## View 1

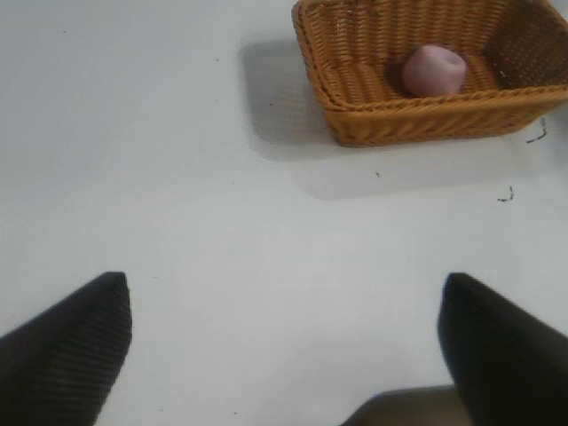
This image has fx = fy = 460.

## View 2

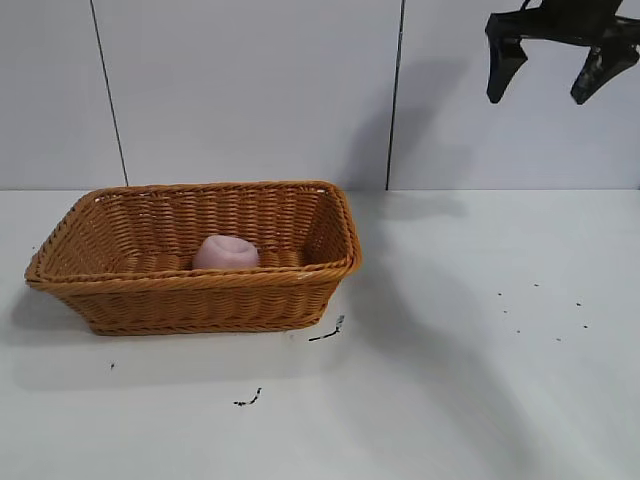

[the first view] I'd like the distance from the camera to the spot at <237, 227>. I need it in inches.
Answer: 15.1 in
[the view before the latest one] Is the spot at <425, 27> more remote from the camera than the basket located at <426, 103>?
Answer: yep
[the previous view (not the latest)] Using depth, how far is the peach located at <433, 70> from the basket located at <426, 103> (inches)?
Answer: 3.8 in
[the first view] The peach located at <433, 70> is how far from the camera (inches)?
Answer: 17.6 in
